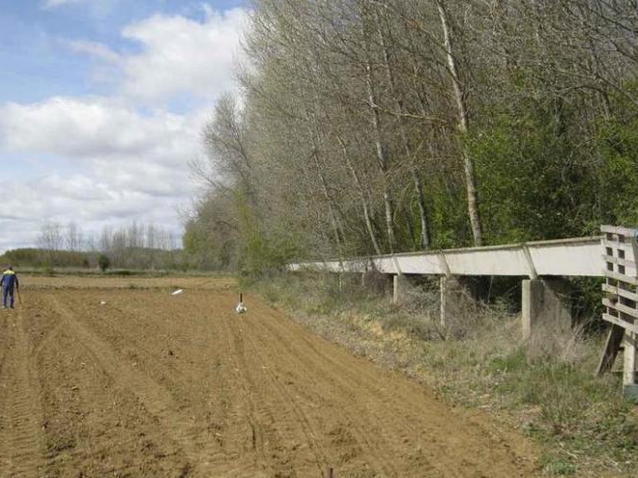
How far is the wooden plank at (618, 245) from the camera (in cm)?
912.1
